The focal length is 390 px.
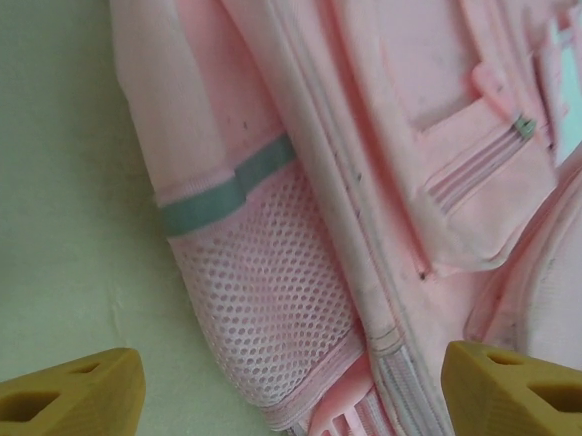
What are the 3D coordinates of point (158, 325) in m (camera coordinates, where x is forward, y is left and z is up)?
(0.143, 0.049, -0.040)

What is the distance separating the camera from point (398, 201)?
14.4 cm

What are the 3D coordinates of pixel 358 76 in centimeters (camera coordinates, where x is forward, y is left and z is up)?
(13.3, -2.3, 4.8)

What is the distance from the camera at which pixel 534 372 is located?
74 mm

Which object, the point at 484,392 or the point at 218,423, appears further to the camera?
the point at 218,423

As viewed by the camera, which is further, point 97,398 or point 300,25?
point 300,25

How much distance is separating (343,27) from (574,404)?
0.389 ft

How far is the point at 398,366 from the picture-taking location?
0.459ft

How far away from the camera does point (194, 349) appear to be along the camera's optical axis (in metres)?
0.150

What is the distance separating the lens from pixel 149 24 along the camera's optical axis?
106 millimetres

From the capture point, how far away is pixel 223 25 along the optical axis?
0.407ft

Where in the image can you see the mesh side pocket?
(271, 313)

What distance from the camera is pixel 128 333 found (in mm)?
136

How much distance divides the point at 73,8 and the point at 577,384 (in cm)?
18.1

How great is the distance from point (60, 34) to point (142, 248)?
8.0 centimetres

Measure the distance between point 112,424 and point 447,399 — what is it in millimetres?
75

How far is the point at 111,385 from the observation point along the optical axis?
7.9 centimetres
